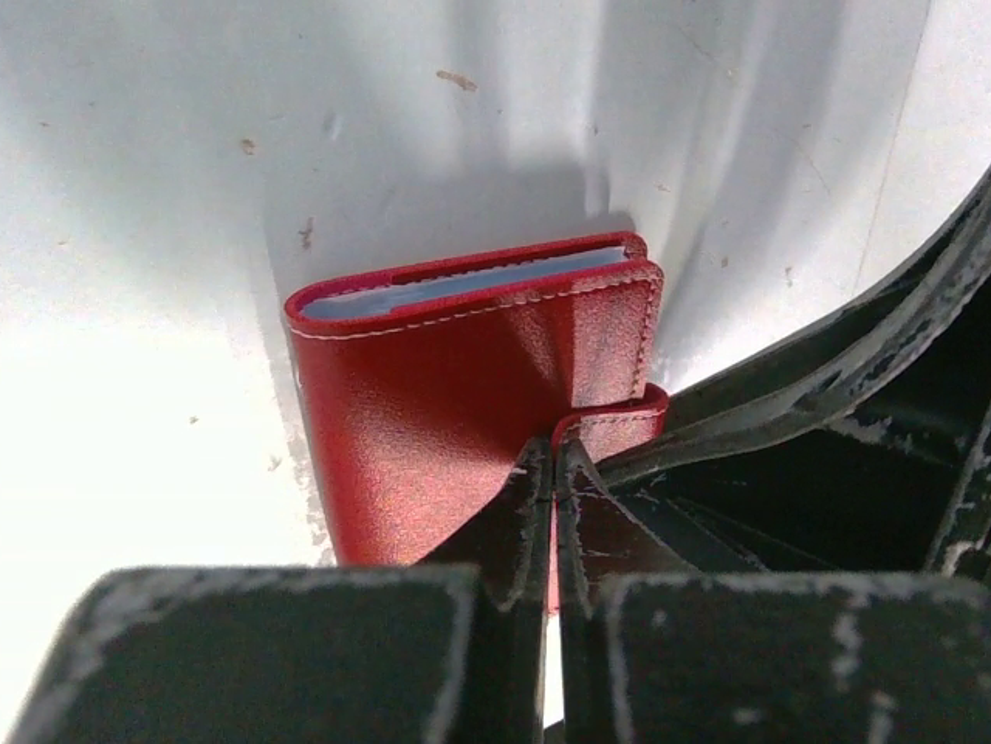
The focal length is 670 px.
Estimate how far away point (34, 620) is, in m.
0.132
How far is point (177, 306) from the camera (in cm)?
11.3
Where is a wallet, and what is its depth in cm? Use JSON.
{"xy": [469, 355], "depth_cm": 12.9}
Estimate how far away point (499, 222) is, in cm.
13.4
